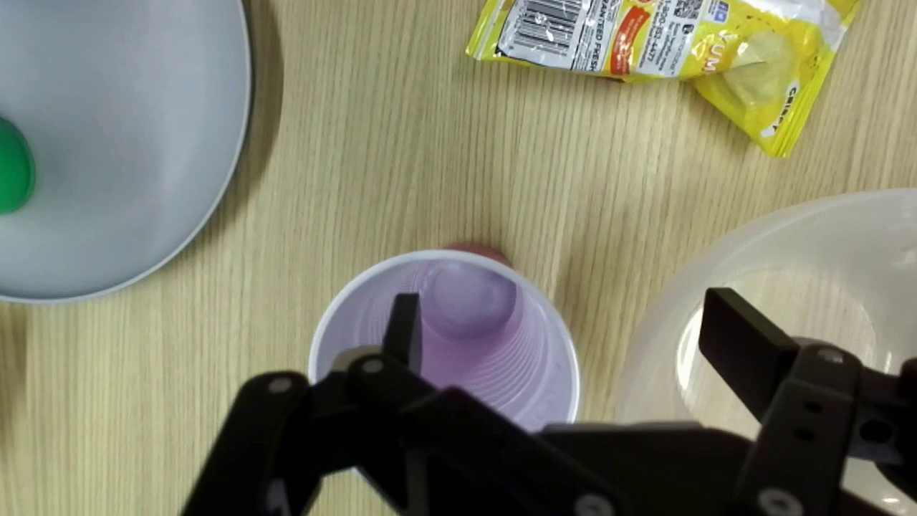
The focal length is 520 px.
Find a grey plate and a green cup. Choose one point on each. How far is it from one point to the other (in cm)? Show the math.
Grey plate: at (143, 215), depth: about 29.2 cm
Green cup: at (15, 166), depth: about 27.9 cm
Offset in the image plane: about 6.5 cm
Depth offset = 29.2 - 27.9 = 1.3 cm
Distance = sqrt(offset in the image plane^2 + depth offset^2) = sqrt(6.5^2 + 1.3^2) = 6.6 cm
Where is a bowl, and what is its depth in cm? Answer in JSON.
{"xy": [824, 240], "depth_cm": 26.8}
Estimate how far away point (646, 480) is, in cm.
8.4
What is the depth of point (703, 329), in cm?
16.0
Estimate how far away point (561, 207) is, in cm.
27.7
